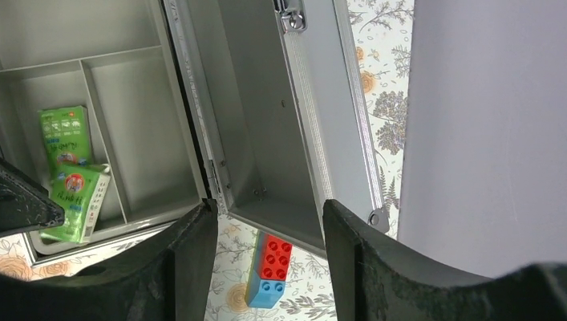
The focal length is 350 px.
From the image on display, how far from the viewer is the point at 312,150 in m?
0.171

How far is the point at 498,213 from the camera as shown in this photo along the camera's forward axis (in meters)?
0.406

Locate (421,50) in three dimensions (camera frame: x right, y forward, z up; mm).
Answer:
(204, 519, 163)

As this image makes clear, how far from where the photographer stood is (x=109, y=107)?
0.310 meters

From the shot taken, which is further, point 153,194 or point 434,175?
point 434,175

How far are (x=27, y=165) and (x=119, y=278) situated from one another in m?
0.282

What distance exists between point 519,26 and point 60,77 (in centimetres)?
46.9

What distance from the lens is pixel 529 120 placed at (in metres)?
0.375

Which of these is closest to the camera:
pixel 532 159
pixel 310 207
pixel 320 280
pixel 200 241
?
pixel 200 241

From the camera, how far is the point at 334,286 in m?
0.125

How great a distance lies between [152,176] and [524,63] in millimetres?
408

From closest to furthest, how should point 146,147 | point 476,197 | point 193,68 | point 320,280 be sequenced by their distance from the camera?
point 193,68
point 146,147
point 476,197
point 320,280

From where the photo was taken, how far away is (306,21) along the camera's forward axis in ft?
0.536

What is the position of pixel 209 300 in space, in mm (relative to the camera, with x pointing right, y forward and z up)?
(-94, 433, -177)

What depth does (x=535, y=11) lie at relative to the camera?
1.219ft

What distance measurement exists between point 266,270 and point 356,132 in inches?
10.58

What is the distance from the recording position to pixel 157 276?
0.242ft

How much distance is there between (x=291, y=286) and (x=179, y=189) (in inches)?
8.79

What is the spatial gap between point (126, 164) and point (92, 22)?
13.0 cm

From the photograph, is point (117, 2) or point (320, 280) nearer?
point (117, 2)

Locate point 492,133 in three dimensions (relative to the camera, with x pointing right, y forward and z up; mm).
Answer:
(247, 416, 32)

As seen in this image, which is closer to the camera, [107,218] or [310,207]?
[310,207]

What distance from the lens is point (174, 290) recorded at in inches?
3.30
